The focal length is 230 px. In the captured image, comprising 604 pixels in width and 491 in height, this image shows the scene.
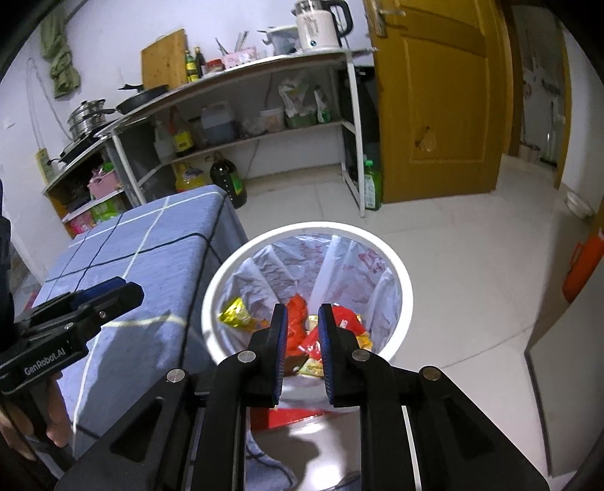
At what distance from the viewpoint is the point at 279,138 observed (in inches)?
46.04

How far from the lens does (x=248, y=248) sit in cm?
32.2

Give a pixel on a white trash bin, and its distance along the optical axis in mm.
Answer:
(399, 272), 245 mm

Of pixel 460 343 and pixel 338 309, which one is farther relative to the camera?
pixel 460 343

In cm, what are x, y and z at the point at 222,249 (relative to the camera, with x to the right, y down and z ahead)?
(-13.9, -0.9, 39.4)

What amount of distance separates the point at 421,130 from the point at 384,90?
0.827 feet

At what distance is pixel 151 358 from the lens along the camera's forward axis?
0.18 metres

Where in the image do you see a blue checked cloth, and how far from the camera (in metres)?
(150, 257), 0.319 metres

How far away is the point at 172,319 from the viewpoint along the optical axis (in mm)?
222

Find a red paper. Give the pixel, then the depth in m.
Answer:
(287, 417), 0.369 m

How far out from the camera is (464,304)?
598 millimetres

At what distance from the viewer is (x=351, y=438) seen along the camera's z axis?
0.41m

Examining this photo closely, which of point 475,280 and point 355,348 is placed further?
point 475,280

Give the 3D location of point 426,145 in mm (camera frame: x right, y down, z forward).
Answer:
(574, -499, 868)

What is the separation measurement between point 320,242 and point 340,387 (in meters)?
0.28

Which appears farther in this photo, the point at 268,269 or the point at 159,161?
the point at 159,161

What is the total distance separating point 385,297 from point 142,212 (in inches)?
21.55

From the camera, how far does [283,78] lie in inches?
37.55

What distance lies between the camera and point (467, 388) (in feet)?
1.33

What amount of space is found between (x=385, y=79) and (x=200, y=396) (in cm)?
102.8
